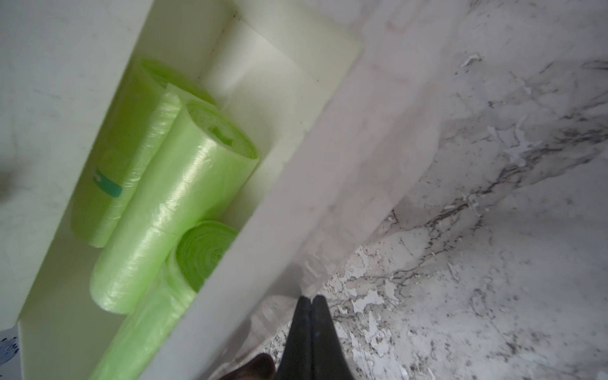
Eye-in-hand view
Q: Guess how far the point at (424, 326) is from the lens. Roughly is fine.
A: The depth is 155 millimetres.
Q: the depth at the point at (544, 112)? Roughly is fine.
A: The depth is 135 millimetres.
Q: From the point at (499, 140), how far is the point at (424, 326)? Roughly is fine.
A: roughly 132 millimetres
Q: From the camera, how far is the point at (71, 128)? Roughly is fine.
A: It's about 85 millimetres away.
